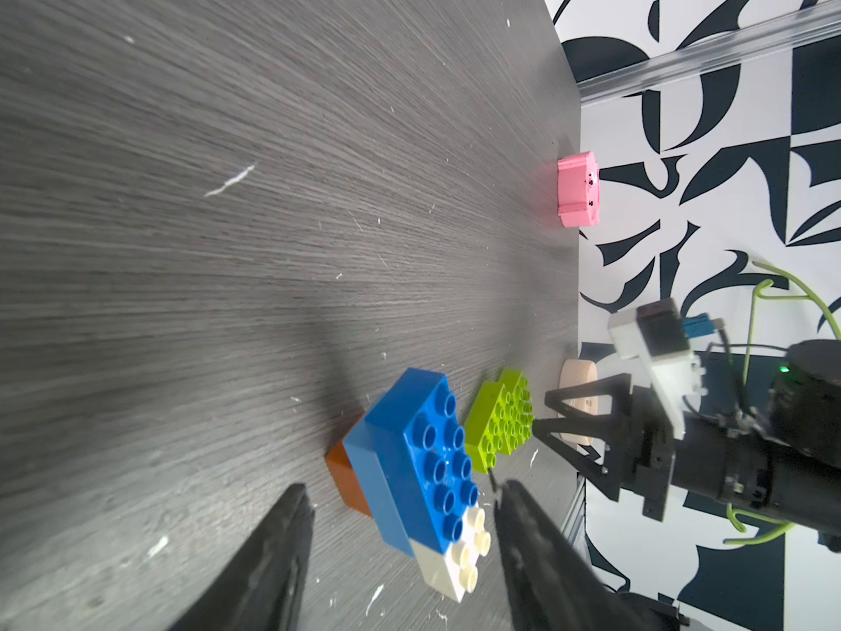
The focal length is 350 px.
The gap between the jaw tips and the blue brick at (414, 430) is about 3.2 centimeters.
